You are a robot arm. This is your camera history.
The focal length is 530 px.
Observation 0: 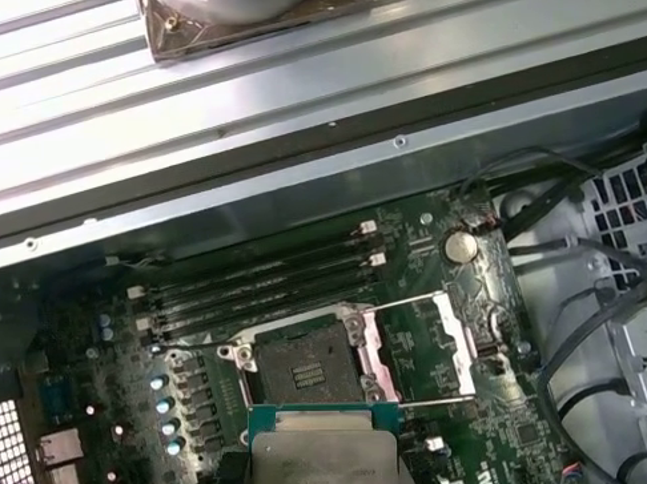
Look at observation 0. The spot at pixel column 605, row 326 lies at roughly 352 mm from the camera.
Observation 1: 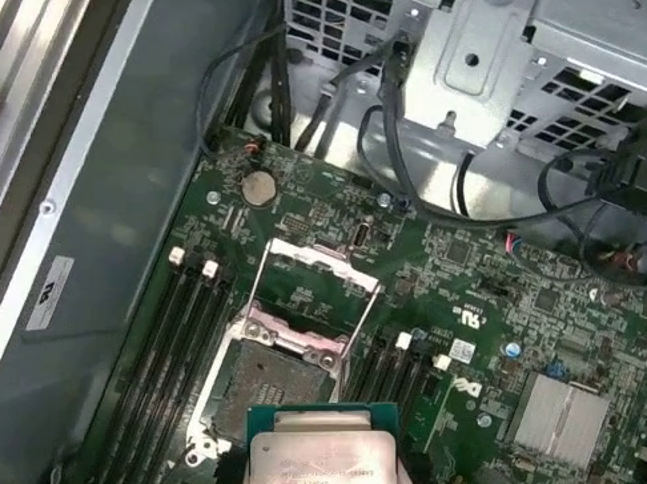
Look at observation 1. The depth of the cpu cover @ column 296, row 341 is 296 mm.
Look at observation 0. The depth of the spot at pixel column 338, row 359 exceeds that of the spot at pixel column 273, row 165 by 134 mm.
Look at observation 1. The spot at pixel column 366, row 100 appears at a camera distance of 338 mm.
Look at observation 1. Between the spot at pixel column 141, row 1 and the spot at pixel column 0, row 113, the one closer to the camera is the spot at pixel column 141, row 1.
